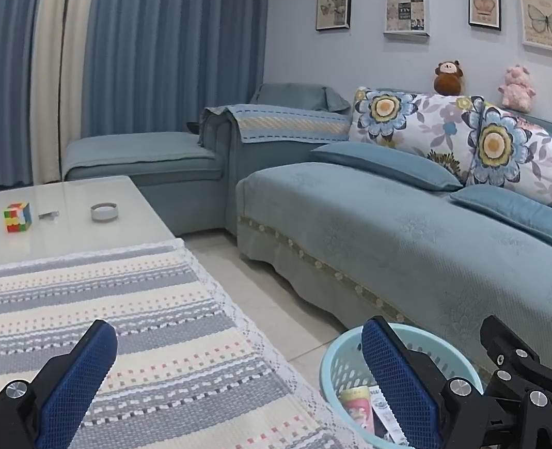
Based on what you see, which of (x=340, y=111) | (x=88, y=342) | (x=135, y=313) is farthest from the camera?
(x=340, y=111)

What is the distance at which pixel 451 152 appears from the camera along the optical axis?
115.5cm

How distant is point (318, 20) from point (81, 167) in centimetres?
188.5

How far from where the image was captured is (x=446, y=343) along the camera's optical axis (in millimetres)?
479

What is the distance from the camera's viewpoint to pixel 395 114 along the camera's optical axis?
1342 millimetres

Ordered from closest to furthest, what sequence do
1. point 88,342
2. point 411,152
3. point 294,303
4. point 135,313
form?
point 88,342, point 135,313, point 294,303, point 411,152

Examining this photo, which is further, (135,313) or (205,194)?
(205,194)

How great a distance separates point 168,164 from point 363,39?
145.8 centimetres

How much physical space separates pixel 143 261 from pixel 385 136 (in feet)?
3.99

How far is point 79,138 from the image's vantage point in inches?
75.06

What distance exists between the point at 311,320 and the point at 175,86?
1.99 m

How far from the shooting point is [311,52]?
211.7 centimetres

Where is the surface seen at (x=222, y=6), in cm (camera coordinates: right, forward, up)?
(-38.8, 215.7, 180.6)

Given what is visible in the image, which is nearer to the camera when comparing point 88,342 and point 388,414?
point 88,342

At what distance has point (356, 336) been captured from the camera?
504 millimetres

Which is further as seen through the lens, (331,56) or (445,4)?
(331,56)

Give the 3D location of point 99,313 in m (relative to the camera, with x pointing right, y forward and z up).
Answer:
(-0.233, 0.366, -0.119)

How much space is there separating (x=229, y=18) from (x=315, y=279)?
230.6 centimetres

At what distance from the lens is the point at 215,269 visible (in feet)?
4.33

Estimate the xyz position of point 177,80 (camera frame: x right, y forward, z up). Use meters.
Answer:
(-0.729, 2.192, 1.118)

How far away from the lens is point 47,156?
1777 millimetres

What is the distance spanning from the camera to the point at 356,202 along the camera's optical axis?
932 mm

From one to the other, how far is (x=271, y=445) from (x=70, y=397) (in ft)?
0.77
